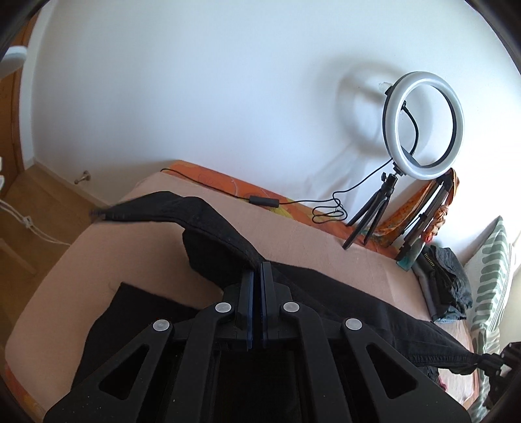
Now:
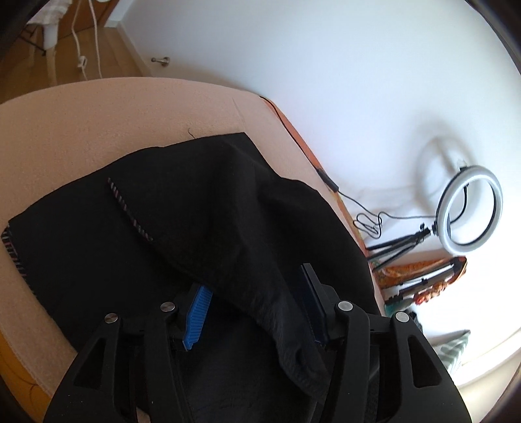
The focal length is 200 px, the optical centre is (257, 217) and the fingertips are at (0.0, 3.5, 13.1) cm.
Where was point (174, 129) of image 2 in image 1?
[100, 293]
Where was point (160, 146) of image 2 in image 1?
[101, 314]
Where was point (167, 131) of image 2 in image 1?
[97, 299]
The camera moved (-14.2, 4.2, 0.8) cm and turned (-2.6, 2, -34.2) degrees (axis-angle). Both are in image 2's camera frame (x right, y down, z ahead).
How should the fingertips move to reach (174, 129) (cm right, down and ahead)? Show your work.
In image 1: (100, 293)
Lens distortion: too large to triangulate
Estimated depth ≈ 16.5 cm
Right of the camera ≈ -7.9 cm
Down from the camera ≈ -8.3 cm
From the fingertips = (right, down, depth) - fingertips = (-7.9, -8.3, 16.5) - (0.0, 3.5, 13.1) = (-7.9, -11.8, 3.4) cm
If I closed now, would that point be between the fingertips? no
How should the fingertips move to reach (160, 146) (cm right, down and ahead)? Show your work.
In image 1: (101, 314)
Lens distortion: too large to triangulate
Estimated depth ≈ 14.6 cm
Right of the camera ≈ -8.1 cm
Down from the camera ≈ -6.0 cm
From the fingertips = (right, down, depth) - fingertips = (-8.1, -6.0, 14.6) - (0.0, 3.5, 13.1) = (-8.1, -9.5, 1.5) cm
If I closed now, would that point be between the fingertips? no
